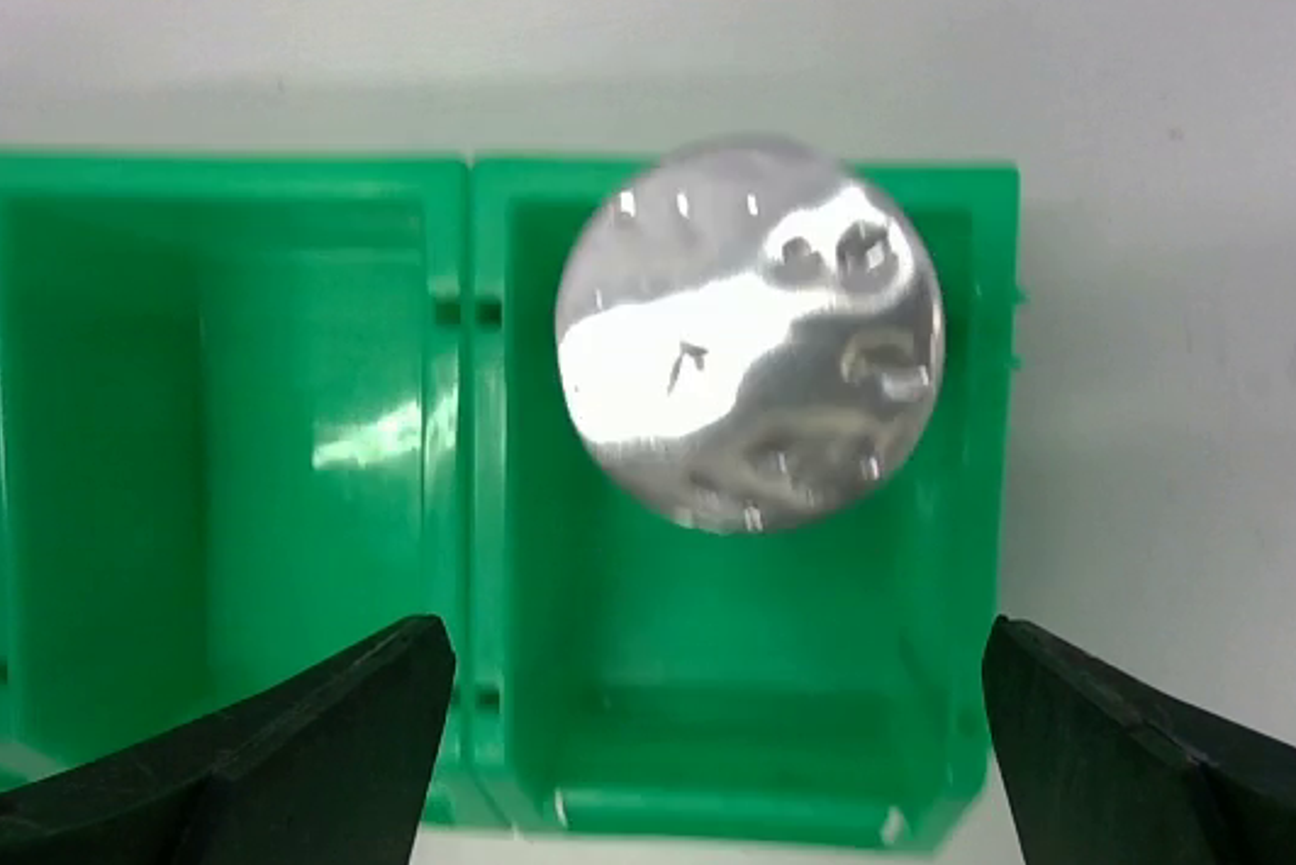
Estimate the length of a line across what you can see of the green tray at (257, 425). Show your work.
Physical size: about 17.0 cm
Opposite edges: (468, 824), (479, 162)
Size in the image = sqrt((479 - 468)^2 + (824 - 162)^2) = 662 px
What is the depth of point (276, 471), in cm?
29.9
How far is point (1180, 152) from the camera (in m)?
0.273
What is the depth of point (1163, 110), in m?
0.272
